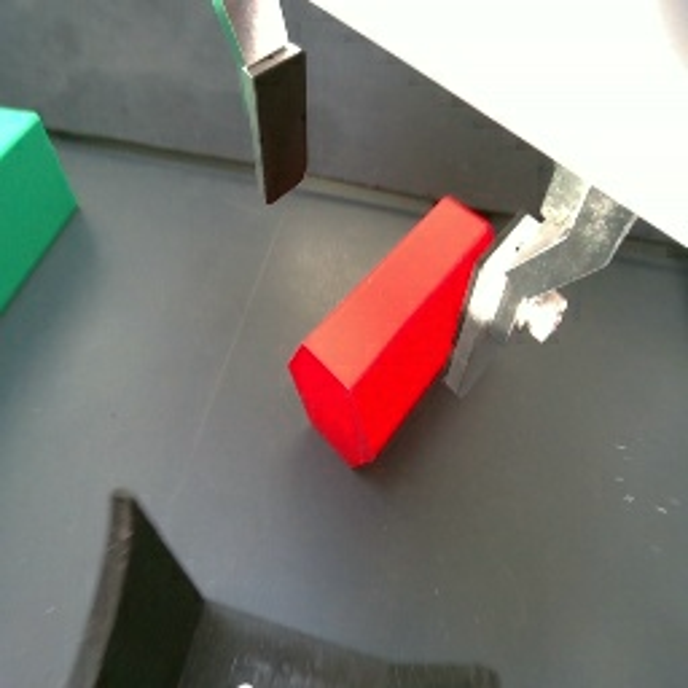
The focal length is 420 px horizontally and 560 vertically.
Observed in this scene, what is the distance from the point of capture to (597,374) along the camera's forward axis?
0.213 metres

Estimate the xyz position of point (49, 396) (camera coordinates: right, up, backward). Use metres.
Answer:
(-0.146, -0.019, -0.212)

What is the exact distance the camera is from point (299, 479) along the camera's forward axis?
0.188 metres

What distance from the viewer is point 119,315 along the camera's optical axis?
23.8 cm

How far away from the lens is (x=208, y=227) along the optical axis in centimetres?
27.5

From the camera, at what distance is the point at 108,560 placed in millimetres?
105

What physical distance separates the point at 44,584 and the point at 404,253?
0.600ft

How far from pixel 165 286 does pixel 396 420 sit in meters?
0.155

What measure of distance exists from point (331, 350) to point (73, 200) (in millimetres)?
226

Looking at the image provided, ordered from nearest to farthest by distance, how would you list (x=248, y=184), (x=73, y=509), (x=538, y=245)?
(x=538, y=245), (x=73, y=509), (x=248, y=184)

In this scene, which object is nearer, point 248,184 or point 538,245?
point 538,245

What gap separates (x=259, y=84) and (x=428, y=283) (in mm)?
93

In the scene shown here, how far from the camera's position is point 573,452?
0.192m

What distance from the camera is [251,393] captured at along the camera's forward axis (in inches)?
8.30

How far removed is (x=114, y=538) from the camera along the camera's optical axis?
0.105 metres

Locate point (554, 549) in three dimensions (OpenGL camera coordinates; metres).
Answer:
(0.090, -0.062, -0.171)

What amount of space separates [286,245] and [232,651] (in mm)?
173

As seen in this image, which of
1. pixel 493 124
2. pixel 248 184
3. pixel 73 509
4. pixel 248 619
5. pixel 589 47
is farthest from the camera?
pixel 248 184

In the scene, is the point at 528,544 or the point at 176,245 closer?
the point at 528,544

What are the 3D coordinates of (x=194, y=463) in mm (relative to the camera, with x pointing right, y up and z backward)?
(-65, -40, -192)

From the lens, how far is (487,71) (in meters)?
0.074

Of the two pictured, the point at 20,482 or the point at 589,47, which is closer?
the point at 589,47

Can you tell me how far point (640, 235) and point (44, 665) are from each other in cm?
33.6
